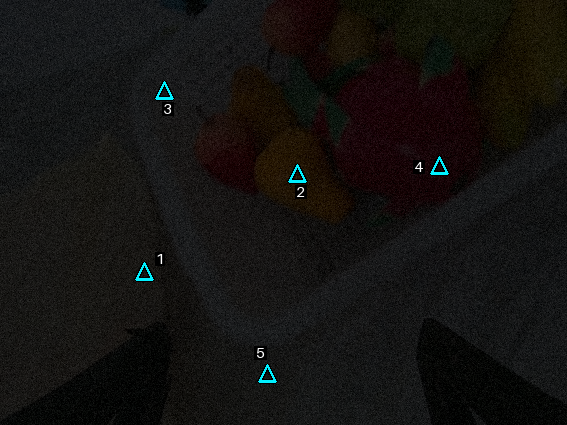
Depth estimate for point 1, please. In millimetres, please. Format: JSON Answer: {"value_mm": 347}
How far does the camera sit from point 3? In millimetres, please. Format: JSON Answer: {"value_mm": 303}
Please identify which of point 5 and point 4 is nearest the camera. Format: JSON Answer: {"value": "point 4"}
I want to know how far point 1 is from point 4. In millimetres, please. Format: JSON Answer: {"value_mm": 288}
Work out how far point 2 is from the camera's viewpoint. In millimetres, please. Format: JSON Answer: {"value_mm": 251}
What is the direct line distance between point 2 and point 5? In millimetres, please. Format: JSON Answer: {"value_mm": 159}
